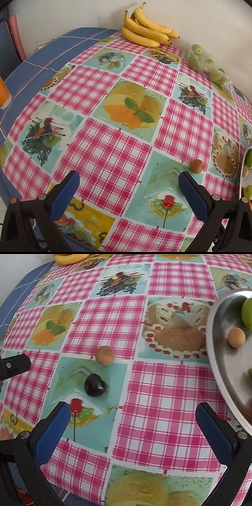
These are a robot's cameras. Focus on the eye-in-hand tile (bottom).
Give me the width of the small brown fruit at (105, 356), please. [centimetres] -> 2.5 cm
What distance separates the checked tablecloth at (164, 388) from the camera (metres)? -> 0.165 m
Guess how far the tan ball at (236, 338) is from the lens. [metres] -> 0.150 m
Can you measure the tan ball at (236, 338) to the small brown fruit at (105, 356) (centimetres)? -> 16.6 cm
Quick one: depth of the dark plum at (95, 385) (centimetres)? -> 16.5 cm
